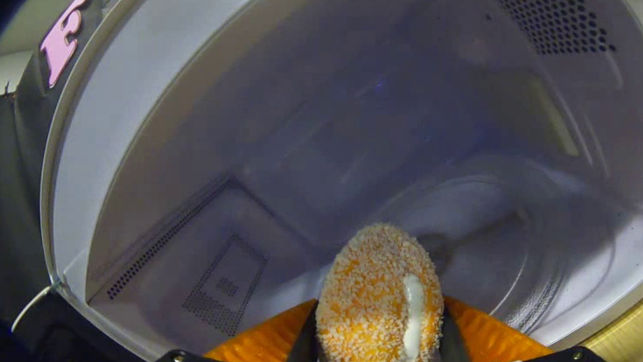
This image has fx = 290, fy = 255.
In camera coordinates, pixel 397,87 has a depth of 0.30 meters.
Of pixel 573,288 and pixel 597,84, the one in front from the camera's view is pixel 597,84.
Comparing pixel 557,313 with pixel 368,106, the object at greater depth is pixel 368,106.
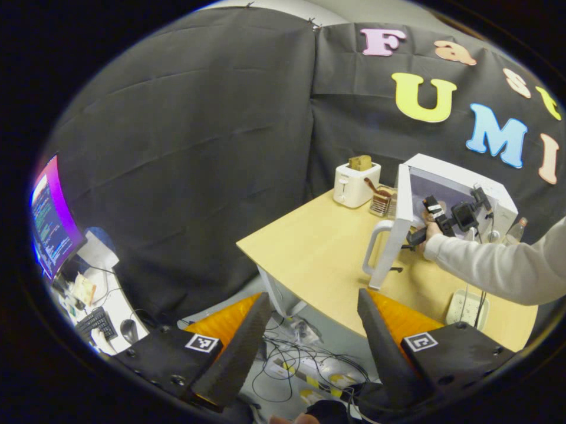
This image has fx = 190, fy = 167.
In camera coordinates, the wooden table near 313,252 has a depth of 0.56 meters.
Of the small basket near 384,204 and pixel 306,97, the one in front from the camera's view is the small basket near 384,204.
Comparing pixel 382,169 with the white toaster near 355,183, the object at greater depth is pixel 382,169.
